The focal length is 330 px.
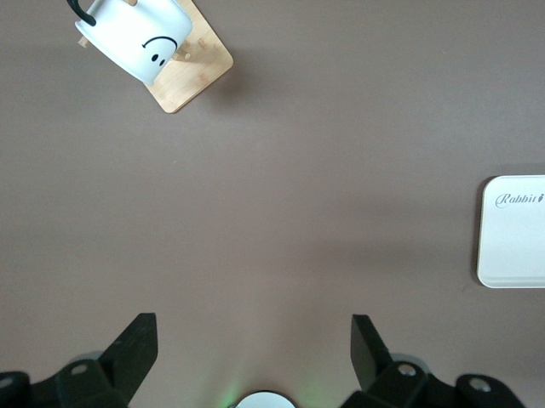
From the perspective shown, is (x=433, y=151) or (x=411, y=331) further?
(x=411, y=331)

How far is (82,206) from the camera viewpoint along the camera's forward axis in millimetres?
667

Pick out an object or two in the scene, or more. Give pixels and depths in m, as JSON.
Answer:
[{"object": "cup", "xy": [140, 33], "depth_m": 0.332}, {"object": "tray", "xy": [516, 233], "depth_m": 0.629}]

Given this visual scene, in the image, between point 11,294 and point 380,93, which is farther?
point 11,294

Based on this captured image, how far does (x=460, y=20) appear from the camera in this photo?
580 mm

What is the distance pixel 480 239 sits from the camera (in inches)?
24.89

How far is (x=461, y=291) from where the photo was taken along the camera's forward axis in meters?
0.657

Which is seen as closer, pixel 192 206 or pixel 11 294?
pixel 192 206

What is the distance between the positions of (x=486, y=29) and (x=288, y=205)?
473mm

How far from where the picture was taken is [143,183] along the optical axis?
654 mm

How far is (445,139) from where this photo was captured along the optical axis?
0.613 meters

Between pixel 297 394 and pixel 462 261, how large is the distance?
17.52 inches

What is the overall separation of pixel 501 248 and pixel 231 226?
52.9cm

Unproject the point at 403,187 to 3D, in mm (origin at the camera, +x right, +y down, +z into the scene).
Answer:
(245, -39, 630)

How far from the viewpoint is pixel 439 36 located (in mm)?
585

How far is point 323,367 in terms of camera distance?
2.291 feet

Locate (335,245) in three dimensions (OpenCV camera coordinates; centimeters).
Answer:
(12.0, 7.5, 65.5)

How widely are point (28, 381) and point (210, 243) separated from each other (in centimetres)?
56.9
